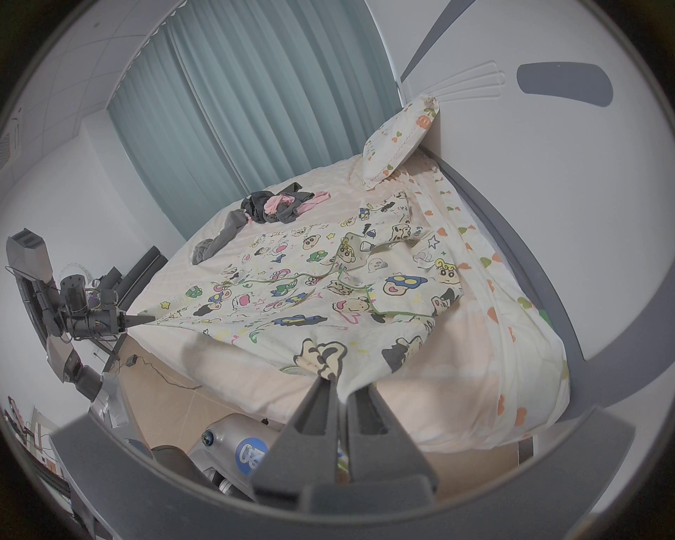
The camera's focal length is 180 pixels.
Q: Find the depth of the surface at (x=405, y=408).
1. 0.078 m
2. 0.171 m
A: 2
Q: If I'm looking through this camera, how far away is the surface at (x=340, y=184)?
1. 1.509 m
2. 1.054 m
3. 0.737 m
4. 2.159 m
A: 3
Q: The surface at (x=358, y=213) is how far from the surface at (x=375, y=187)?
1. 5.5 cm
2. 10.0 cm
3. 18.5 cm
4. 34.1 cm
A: 3
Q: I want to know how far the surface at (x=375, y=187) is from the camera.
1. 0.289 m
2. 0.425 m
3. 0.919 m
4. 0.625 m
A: 4
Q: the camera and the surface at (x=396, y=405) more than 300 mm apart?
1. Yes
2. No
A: 2
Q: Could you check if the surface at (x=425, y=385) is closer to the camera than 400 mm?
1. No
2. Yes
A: 2
